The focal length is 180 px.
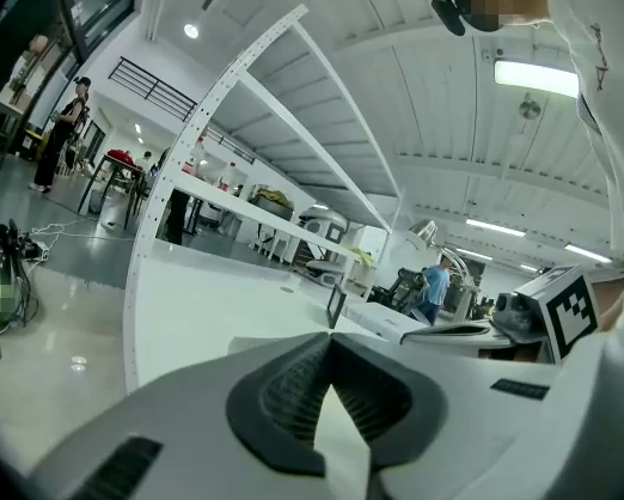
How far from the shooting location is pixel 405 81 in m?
1.283

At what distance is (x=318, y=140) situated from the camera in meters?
1.438

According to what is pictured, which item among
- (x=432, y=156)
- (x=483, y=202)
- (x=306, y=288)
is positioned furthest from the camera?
(x=483, y=202)

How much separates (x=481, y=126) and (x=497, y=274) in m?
5.064

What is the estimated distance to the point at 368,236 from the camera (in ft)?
17.053

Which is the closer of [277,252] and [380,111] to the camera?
[380,111]

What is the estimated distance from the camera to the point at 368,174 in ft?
5.443

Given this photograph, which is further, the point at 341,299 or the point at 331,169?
the point at 331,169

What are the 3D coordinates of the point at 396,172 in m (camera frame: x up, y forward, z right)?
(1.376, 2.830, 1.484)

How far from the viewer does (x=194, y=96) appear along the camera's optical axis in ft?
13.371

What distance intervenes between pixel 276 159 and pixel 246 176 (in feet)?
16.408

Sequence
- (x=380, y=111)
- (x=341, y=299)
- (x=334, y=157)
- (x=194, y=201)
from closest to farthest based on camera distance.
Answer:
(x=341, y=299) → (x=334, y=157) → (x=380, y=111) → (x=194, y=201)

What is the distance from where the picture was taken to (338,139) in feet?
4.253

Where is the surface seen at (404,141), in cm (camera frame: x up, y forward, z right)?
(162.1, 221.6, 135.9)

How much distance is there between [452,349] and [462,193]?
386.8 centimetres

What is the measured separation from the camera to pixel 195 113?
1.380 ft

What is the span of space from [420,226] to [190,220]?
3.977m

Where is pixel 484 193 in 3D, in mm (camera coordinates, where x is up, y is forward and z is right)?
(982, 2270, 3024)

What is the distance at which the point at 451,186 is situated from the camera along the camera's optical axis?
8.637 feet

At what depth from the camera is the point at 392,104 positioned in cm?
166.2

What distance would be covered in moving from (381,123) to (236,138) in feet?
6.831

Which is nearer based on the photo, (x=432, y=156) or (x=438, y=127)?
(x=438, y=127)

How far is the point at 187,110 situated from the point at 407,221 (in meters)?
7.506
